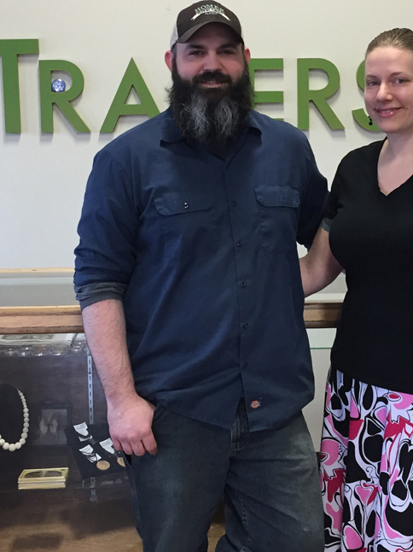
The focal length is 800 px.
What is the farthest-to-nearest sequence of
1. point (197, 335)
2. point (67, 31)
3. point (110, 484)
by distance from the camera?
1. point (67, 31)
2. point (110, 484)
3. point (197, 335)

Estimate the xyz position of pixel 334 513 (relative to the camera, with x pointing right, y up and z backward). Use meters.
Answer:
(0.28, -0.51, -1.81)

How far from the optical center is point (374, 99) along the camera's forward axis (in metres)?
1.58

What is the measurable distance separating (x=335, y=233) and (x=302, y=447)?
1.49 feet

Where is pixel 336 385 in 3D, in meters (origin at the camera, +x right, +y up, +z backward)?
(0.29, -0.24, -1.78)

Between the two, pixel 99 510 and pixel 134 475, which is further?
pixel 99 510

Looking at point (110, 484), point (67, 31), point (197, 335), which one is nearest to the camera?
point (197, 335)

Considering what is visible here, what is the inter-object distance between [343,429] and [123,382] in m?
0.49

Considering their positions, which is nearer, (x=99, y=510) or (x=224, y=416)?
(x=224, y=416)

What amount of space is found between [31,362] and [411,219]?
97 cm

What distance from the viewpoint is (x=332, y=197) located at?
69.0 inches

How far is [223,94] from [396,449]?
0.79m

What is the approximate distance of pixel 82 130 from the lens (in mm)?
2576

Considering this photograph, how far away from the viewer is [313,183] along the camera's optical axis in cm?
176

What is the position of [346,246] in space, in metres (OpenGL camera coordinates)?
(0.29, 0.06, -1.63)

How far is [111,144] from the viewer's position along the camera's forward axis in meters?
1.65

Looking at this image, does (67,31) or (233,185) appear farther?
(67,31)

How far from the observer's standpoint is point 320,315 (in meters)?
1.85

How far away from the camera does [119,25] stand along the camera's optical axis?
8.29 ft

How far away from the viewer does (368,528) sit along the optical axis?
1717mm

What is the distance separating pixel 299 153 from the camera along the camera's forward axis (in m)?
1.72

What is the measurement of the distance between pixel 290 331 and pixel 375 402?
223mm

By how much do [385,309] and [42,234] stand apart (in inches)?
55.3
